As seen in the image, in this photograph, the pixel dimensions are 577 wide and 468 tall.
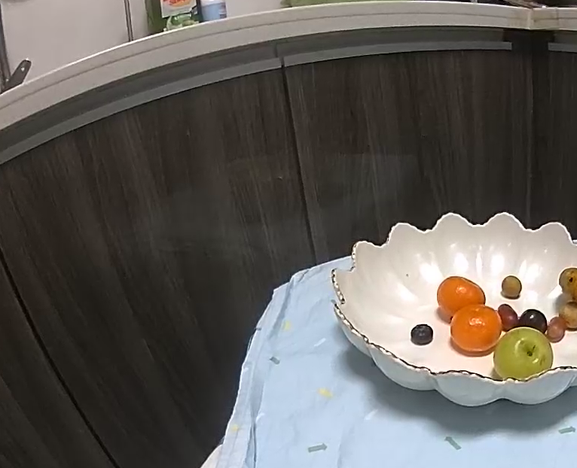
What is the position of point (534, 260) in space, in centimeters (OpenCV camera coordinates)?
(26.3, 2.0, 45.0)

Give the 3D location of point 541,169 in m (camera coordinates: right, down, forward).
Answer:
(0.440, -0.137, 0.744)

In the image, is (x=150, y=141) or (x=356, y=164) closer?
(x=150, y=141)

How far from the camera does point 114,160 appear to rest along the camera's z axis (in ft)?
1.712

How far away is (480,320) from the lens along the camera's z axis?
360mm

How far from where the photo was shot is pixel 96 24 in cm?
86.5

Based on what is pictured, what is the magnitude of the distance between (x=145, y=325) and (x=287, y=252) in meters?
0.216

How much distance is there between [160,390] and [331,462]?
0.386 m

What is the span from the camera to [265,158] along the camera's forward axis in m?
0.593

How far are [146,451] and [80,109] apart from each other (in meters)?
0.483

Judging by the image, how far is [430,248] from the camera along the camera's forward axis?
0.494 m

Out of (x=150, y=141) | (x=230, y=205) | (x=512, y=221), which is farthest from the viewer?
(x=230, y=205)

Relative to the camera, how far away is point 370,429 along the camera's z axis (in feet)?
1.060

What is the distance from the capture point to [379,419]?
0.330m

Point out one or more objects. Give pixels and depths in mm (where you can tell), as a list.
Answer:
- bowl (383, 275): 465 mm
- small dark fruits (532, 320)

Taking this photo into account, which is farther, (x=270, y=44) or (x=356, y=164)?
(x=356, y=164)

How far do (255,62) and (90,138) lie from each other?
8.36 inches

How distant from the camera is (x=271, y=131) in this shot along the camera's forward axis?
58.5 cm
